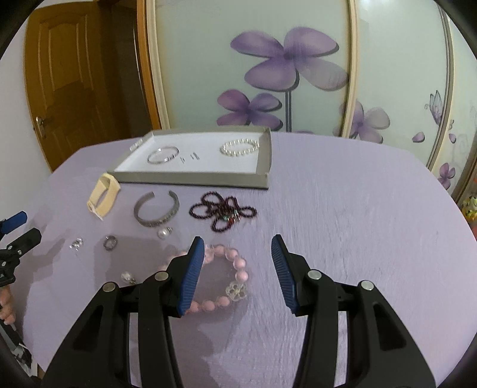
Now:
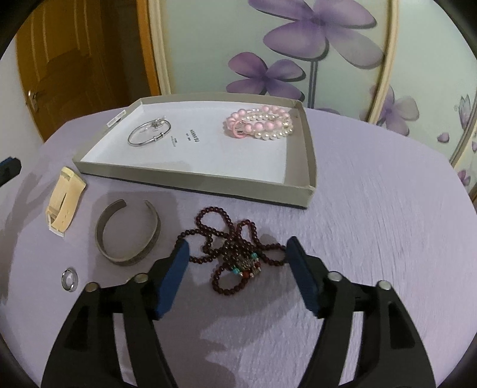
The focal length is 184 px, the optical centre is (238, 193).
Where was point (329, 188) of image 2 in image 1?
[285, 178]
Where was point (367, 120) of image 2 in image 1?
[340, 135]
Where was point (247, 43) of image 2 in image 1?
[232, 81]
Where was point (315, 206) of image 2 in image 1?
[274, 188]
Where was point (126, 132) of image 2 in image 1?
[145, 154]
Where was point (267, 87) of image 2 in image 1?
[250, 118]
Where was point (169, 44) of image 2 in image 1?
[167, 83]
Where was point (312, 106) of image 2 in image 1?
[290, 130]
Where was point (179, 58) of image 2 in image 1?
[176, 96]
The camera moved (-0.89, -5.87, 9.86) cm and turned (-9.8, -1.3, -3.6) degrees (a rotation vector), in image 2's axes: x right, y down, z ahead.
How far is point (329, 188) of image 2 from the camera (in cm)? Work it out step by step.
Match in image 1: (285, 178)
Lens distortion: too large to triangulate
Estimated depth: about 16.6 cm
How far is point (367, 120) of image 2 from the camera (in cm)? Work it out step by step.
Match in image 1: (340, 135)
Lens distortion: too large to triangulate
Estimated depth: about 55.0 cm
